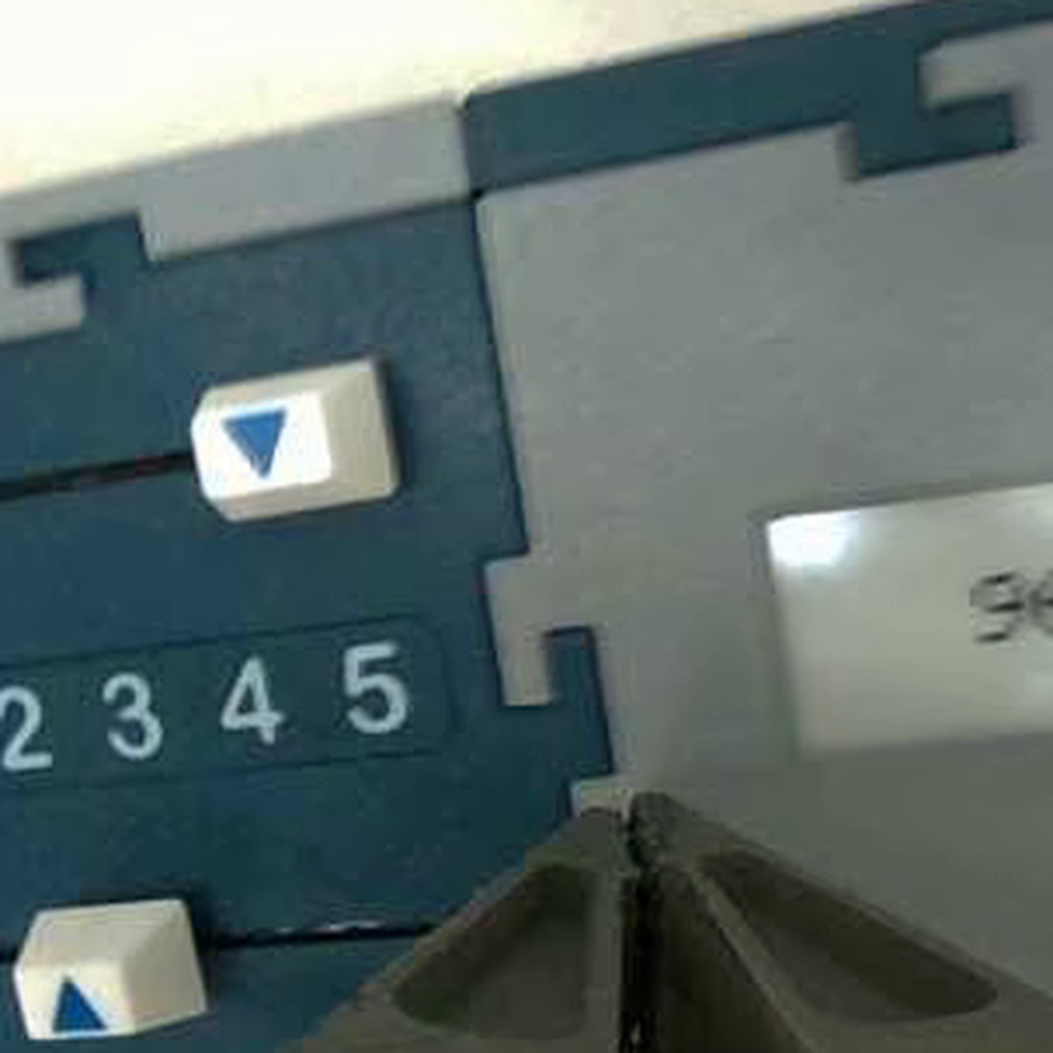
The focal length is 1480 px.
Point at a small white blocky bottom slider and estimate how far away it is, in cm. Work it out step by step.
Position in the image: (105, 978)
Edges: (14, 979), (198, 963)
Size in pixels = √((198 - 14)² + (979 - 963)²) = 185 px
Physical size ≈ 2.0 cm
Distance = focal length · physical size / size in pixels = 1480 · 2.0 / 185 = 16.0 cm
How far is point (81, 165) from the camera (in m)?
0.251
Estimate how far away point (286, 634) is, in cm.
16.3
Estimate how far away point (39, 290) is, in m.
0.163
